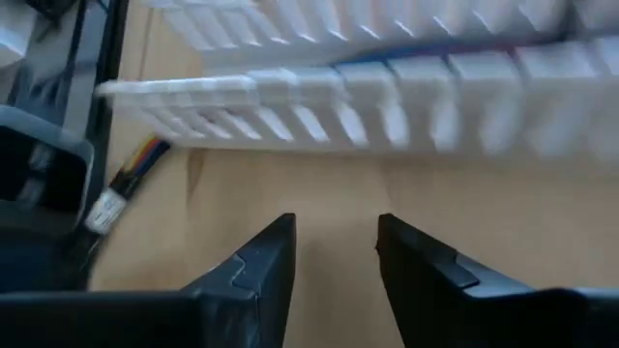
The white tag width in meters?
about 0.012 metres

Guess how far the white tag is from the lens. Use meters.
about 0.156 metres

